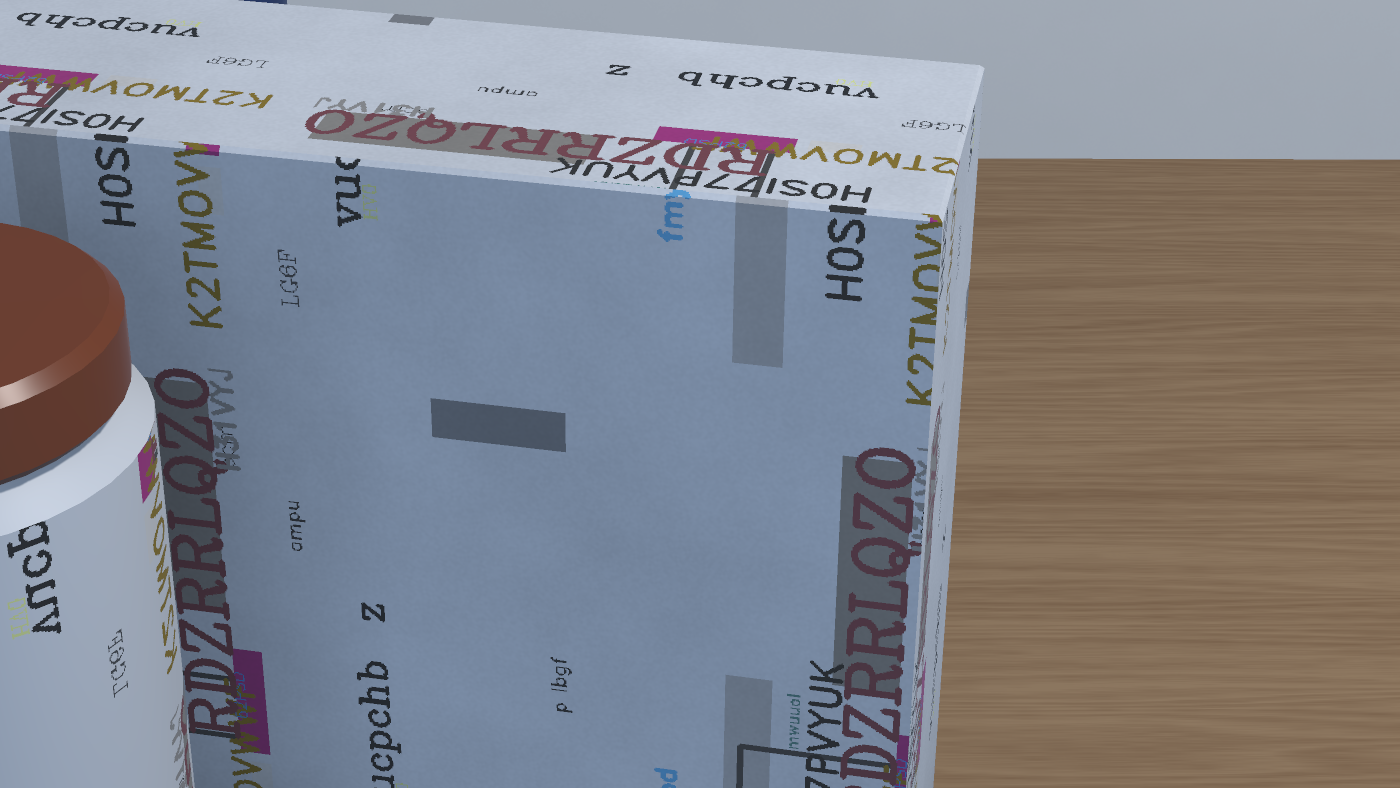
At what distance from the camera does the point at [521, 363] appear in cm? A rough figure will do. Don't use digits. Forty-two centimetres
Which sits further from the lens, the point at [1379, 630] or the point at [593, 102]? The point at [1379, 630]
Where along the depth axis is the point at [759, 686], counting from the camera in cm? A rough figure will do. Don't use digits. Forty-four centimetres
